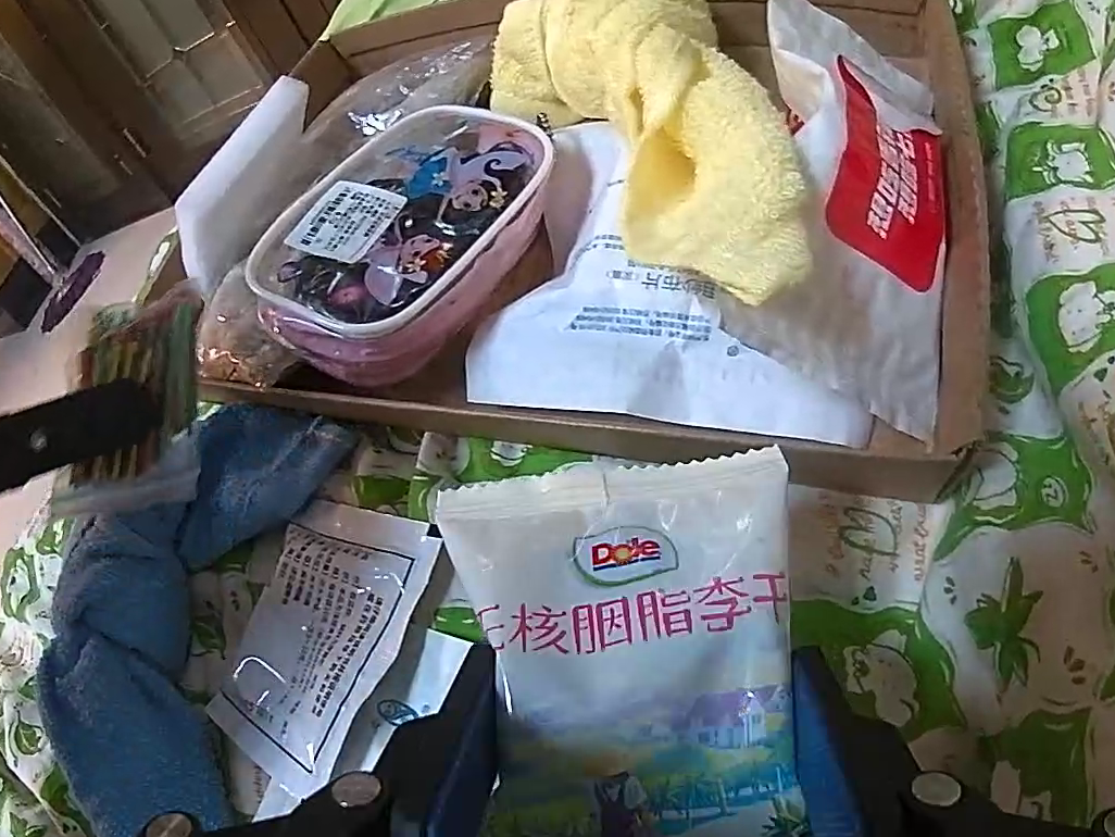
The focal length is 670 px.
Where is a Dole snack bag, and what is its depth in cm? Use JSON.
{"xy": [642, 677], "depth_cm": 10.5}
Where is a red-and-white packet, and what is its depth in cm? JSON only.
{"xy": [881, 220], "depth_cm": 14.6}
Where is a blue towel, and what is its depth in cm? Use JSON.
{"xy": [132, 621], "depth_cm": 16.4}
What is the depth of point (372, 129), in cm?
22.2
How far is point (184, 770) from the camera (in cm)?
15.2
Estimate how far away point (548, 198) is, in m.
0.192
